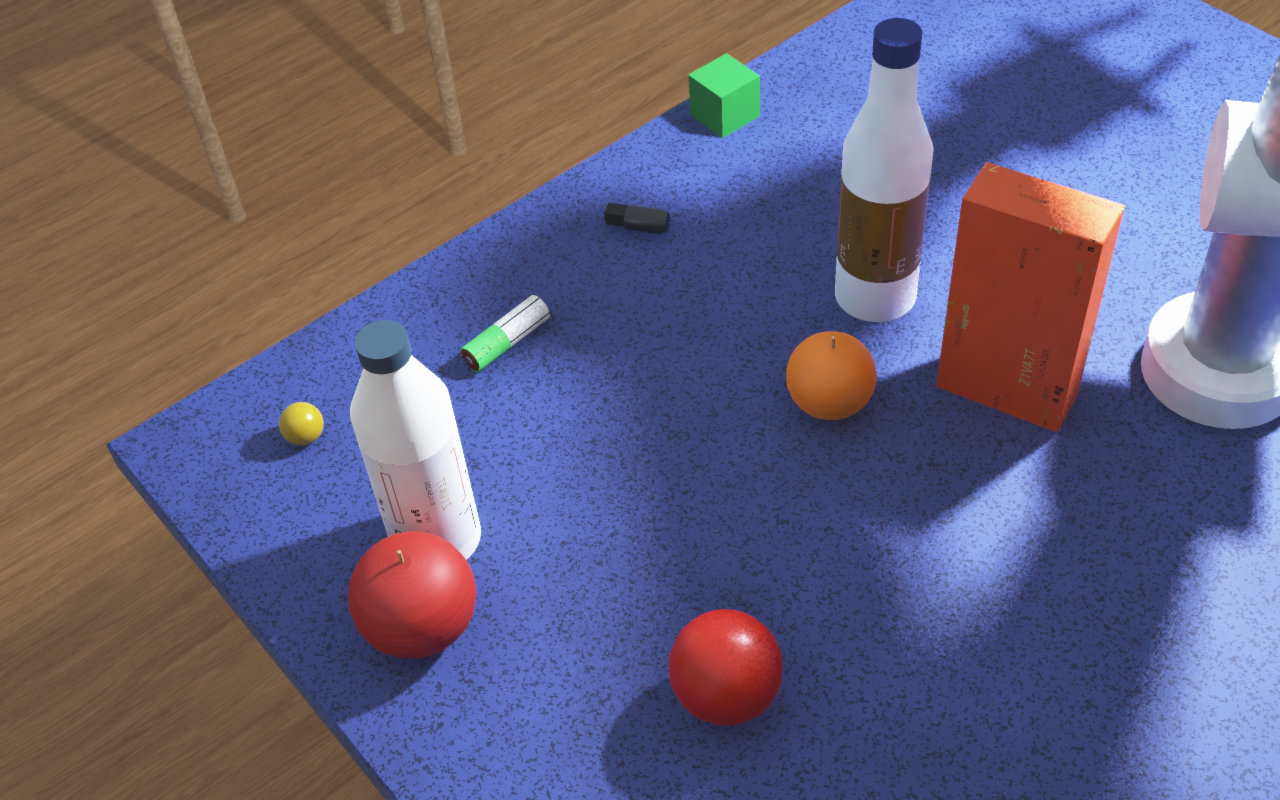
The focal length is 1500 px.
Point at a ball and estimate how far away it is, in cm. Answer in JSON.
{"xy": [301, 423], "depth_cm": 102.5}
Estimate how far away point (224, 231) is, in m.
2.433
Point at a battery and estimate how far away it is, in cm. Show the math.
Location: (505, 333)
Endpoints: (466, 363), (544, 303)
Apparent span = sqrt((544 - 466)**2 + (363 - 303)**2) = 98 px
True span ~ 7.4 cm
Depth = focal length * true span / apparent span = 1500 * 7.4 / 98 = 113.3 cm
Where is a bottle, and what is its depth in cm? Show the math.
Location: (885, 183)
Endpoints: (842, 166), (930, 173)
Apparent span = sqrt((930 - 842)**2 + (173 - 166)**2) = 88 px
True span ~ 5.8 cm
Depth = focal length * true span / apparent span = 1500 * 5.8 / 88 = 98.9 cm
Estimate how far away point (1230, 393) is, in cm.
98.4
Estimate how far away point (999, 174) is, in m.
0.925
